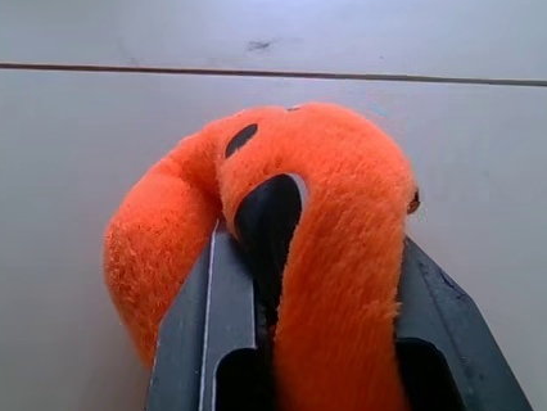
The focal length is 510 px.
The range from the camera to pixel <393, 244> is 6.7 centimetres.
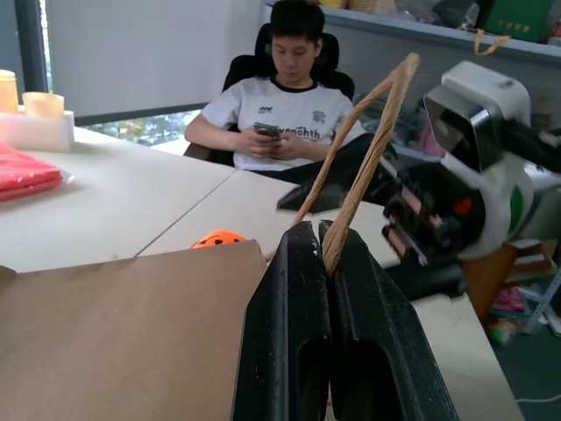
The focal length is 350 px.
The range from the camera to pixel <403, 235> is 22.0 centimetres.
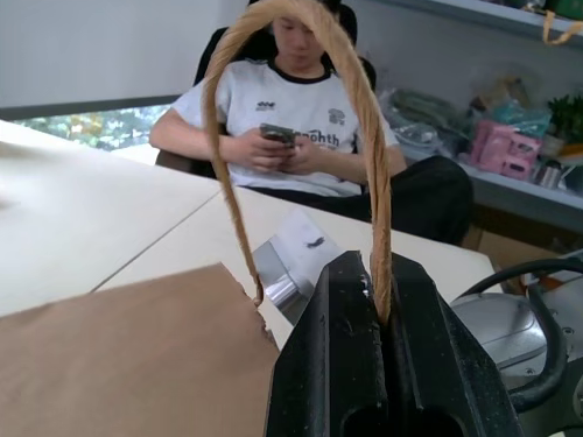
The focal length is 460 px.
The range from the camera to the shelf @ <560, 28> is 117.0 centimetres.
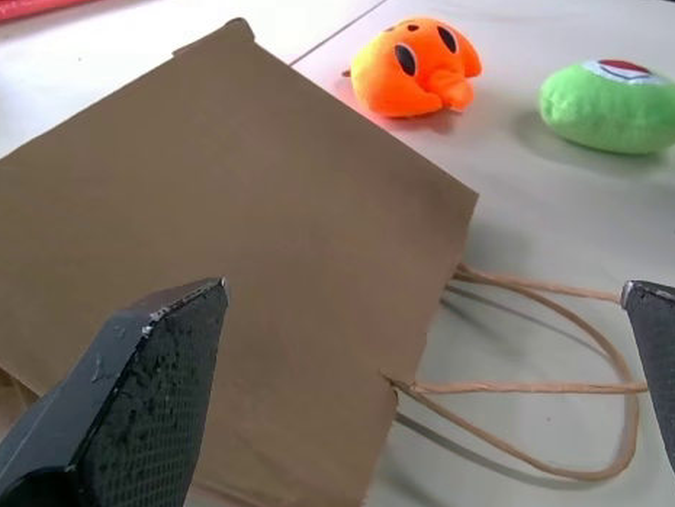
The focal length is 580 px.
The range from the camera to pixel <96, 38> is 46.9 centimetres.
